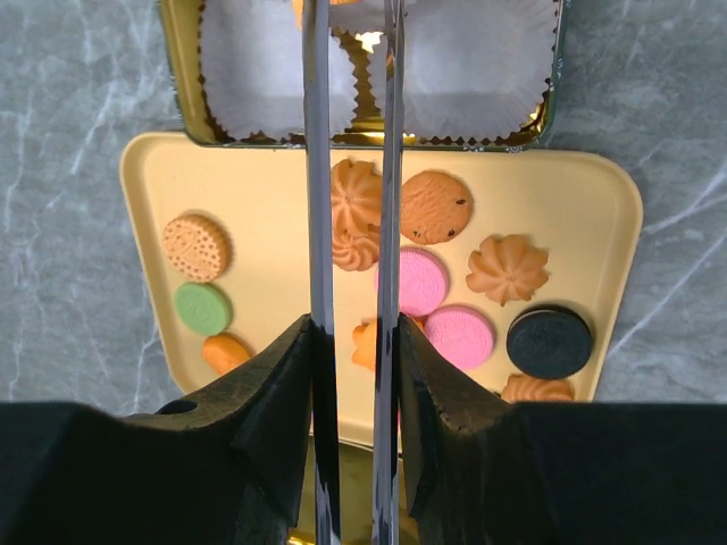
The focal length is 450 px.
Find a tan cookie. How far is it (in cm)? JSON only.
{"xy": [437, 204], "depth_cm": 24.1}
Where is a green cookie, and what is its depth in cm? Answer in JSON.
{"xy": [202, 307], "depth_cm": 32.3}
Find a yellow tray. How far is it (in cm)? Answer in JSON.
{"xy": [574, 201], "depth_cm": 22.7}
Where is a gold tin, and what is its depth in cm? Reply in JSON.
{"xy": [365, 136], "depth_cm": 21.8}
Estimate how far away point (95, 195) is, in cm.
32.0
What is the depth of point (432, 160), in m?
0.24
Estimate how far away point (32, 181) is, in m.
0.33
